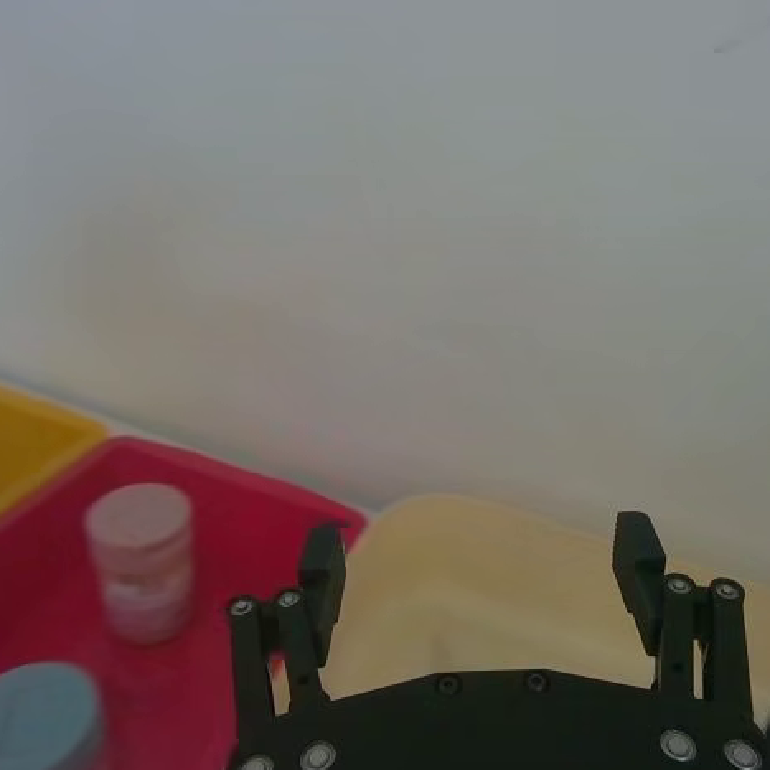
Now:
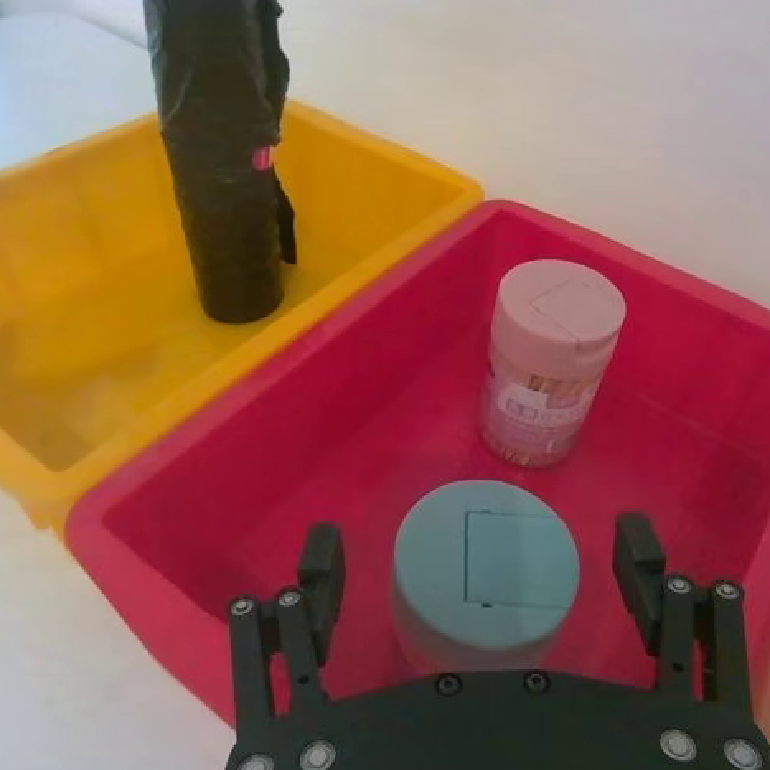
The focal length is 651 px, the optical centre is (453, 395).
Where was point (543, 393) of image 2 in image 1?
[134, 586]
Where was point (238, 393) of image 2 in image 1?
out of view
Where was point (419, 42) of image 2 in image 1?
[65, 309]
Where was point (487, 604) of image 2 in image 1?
[16, 757]
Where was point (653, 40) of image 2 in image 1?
[231, 309]
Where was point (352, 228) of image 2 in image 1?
[3, 467]
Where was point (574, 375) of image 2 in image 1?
[151, 569]
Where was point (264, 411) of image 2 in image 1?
out of view
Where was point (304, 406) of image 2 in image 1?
out of view
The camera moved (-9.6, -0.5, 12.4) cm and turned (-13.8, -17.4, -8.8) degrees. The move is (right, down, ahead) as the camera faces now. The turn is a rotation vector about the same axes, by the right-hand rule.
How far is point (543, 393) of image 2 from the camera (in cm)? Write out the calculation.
Match in image 1: (134, 586)
Lens distortion: small
Without the rotation = (134, 586) rotated by (13.8, 17.4, 8.8) degrees = (349, 383)
Shift in x = 349 - 543 = -194 px
Pixels from centre = 349 - 453 = -104 px
Depth = (focal length · move right - pixels from centre · move ahead) / shift = (651 · (-9.6) - (-104) · 12.4) / (-194) = (-6249.6 - (-1289.6)) / (-194) = -4960 / (-194) = 25.6 cm
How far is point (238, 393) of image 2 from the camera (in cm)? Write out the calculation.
Match in image 1: out of view, so can't triangulate
Estimated depth ≈ 21.6 cm
